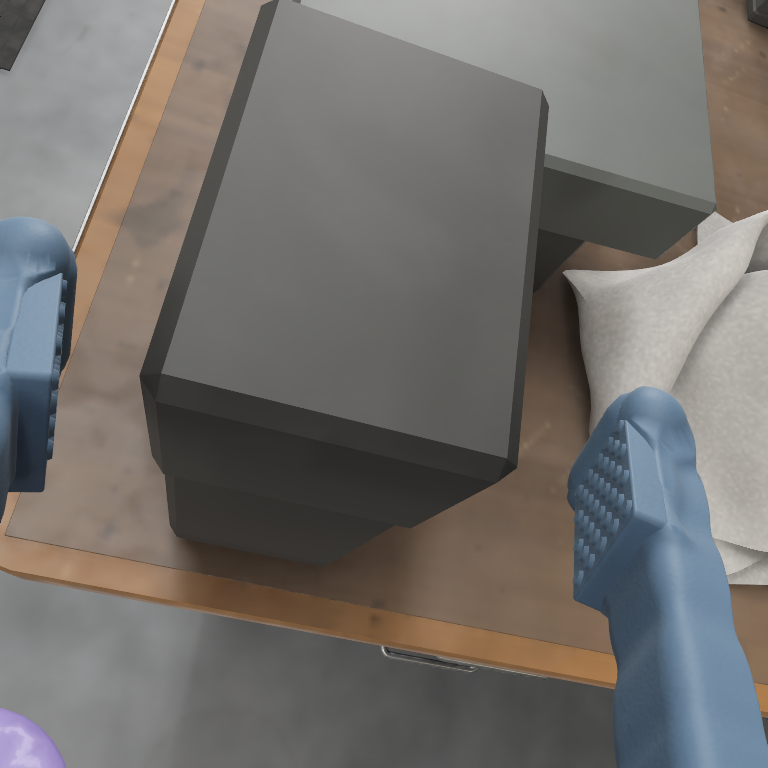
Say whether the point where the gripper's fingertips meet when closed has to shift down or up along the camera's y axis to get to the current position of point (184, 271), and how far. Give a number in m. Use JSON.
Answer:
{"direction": "up", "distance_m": 0.018}

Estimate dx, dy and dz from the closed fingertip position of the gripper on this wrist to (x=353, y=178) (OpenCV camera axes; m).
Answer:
(0.000, -0.041, 0.012)

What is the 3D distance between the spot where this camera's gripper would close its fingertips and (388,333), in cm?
1.0

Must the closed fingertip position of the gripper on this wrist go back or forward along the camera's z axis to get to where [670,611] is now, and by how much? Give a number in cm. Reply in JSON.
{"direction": "back", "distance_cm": 4.0}

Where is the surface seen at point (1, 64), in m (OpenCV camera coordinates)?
(-0.731, -0.611, 1.330)

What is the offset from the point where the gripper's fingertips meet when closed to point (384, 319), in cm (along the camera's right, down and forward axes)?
(0.7, -1.0, 0.2)

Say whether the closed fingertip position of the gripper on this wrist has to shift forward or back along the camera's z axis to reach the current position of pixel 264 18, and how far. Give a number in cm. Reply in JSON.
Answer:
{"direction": "forward", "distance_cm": 2.3}

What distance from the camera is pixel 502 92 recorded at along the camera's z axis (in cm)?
16.8

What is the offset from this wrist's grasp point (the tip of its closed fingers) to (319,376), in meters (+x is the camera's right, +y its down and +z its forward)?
(-0.005, 0.001, -0.006)

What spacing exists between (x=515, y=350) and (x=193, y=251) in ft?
0.220

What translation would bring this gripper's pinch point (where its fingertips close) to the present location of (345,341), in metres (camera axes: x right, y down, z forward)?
(-0.001, -0.005, -0.002)

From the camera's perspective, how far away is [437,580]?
1.021 ft

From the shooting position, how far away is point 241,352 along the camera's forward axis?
127mm

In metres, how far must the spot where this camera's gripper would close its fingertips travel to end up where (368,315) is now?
0.011

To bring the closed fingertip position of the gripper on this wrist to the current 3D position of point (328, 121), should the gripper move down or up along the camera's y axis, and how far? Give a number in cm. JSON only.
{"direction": "up", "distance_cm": 5.4}

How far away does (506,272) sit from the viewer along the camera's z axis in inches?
5.89

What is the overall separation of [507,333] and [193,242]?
65 mm

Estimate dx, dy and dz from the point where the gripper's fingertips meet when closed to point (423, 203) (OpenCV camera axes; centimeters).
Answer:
(1.5, -3.6, 1.4)

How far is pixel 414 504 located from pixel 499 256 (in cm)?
6.0

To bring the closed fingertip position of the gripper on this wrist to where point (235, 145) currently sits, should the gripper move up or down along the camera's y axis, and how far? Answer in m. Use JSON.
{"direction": "up", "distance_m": 0.046}
